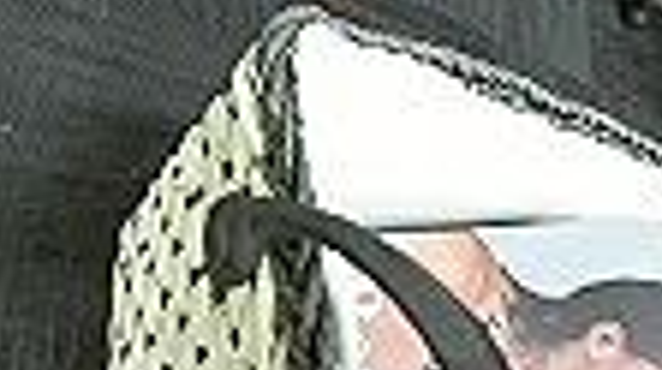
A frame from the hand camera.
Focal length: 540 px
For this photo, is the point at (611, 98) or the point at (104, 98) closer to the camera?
the point at (104, 98)
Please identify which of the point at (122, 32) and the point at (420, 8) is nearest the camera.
the point at (122, 32)
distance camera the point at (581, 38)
approx. 101.2 centimetres
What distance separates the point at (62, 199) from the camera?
approx. 49.1 centimetres
